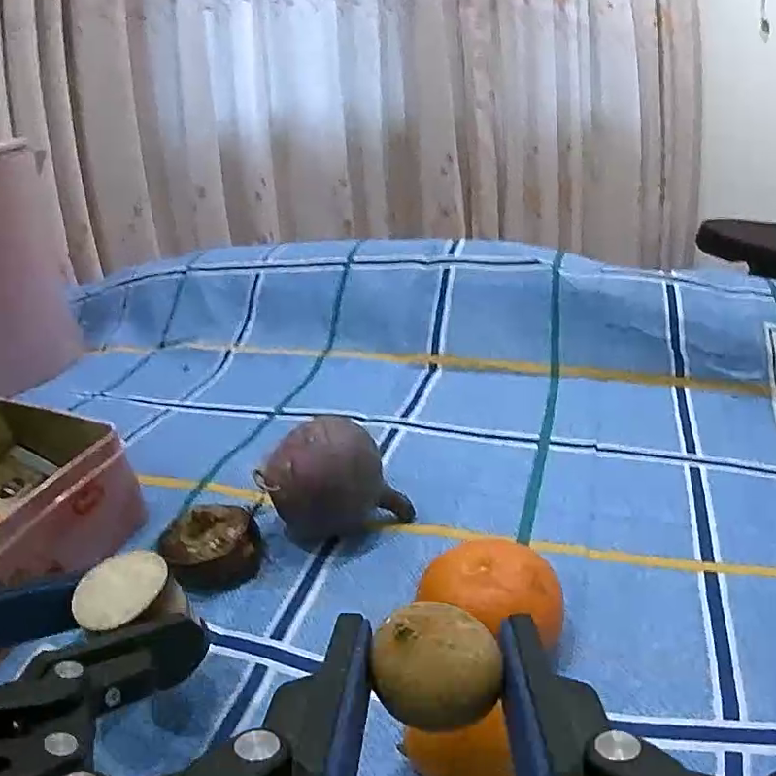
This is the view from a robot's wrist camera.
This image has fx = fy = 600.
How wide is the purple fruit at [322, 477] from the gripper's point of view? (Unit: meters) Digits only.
0.05
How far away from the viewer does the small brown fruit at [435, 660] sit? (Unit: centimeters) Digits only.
10
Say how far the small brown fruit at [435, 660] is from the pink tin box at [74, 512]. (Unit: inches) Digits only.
8
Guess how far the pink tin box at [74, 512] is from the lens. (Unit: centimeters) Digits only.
22
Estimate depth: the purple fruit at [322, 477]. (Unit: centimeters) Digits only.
22
